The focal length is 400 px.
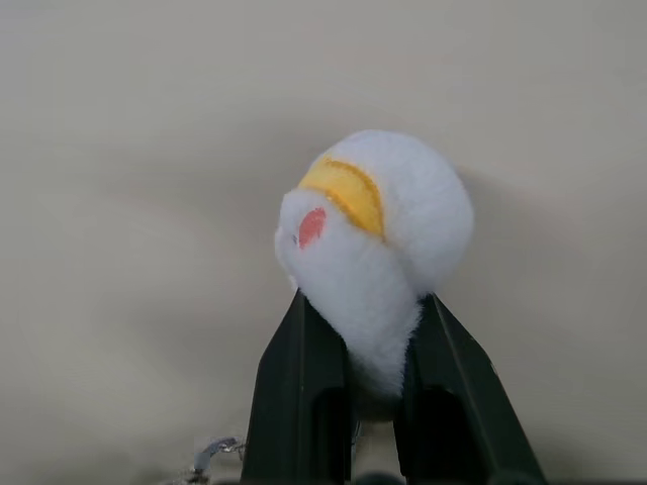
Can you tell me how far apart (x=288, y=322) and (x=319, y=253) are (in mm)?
13

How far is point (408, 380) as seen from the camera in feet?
0.202

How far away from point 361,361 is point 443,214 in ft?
0.095

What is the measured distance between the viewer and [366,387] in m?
0.067

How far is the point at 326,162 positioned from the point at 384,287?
0.096 feet

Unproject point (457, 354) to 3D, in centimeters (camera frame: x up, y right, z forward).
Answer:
(-1.8, 2.2, 6.2)

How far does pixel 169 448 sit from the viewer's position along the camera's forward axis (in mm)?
106

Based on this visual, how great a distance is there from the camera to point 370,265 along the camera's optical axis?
0.064 metres

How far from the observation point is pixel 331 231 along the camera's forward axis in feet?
0.216

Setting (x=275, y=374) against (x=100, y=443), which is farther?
(x=100, y=443)

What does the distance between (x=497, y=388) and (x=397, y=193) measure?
0.035 m

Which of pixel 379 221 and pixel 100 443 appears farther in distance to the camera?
pixel 100 443

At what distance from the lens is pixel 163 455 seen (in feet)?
0.349

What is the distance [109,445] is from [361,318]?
0.301 ft

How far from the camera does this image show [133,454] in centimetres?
10.8

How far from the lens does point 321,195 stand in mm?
71

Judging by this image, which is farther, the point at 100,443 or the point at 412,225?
the point at 100,443

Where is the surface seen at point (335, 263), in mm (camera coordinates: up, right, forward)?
(-3, 3, 65)

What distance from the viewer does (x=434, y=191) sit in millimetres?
71

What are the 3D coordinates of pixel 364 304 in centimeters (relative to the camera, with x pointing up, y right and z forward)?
(-1.0, 0.7, 6.4)
